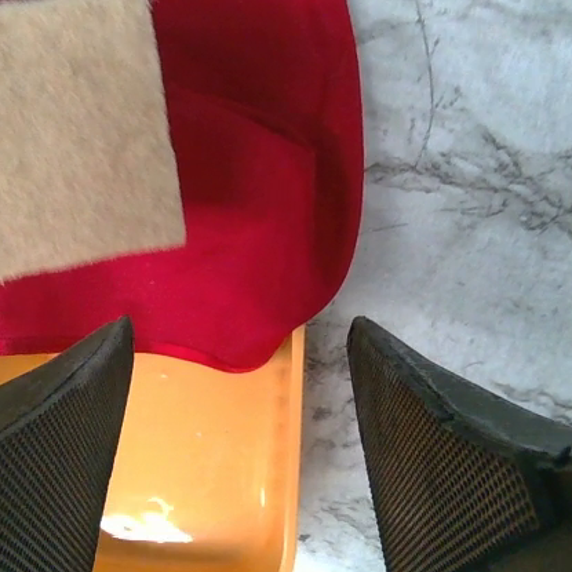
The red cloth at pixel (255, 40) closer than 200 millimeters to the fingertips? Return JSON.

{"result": false}

